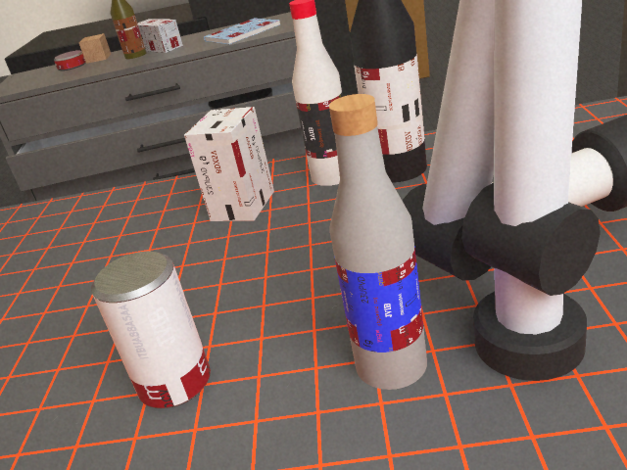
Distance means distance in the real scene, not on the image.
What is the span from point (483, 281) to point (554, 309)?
0.426 ft

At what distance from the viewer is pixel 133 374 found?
0.505m

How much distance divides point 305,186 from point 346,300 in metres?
0.384

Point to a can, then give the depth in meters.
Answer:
[152, 328], 0.476 meters

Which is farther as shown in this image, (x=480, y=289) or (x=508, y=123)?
(x=480, y=289)

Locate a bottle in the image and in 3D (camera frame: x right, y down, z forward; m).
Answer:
[374,254], at (0.042, 0.013, 0.430)

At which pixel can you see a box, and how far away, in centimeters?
(230, 164), 73.9 centimeters

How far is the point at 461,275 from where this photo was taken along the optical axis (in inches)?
20.13

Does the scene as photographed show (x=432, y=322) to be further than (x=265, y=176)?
No

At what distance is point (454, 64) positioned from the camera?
42.0 cm

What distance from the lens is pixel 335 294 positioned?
0.618m

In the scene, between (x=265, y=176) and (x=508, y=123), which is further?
(x=265, y=176)

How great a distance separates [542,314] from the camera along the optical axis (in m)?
0.464

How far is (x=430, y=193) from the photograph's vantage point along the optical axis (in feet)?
1.631

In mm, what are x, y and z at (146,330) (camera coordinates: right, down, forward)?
(-129, 74, 476)

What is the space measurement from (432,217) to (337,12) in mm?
2263

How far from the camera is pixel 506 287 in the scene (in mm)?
463

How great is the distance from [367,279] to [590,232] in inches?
6.20

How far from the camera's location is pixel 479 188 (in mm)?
476

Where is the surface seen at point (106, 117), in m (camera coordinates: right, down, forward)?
(-0.575, -0.325, 1.707)
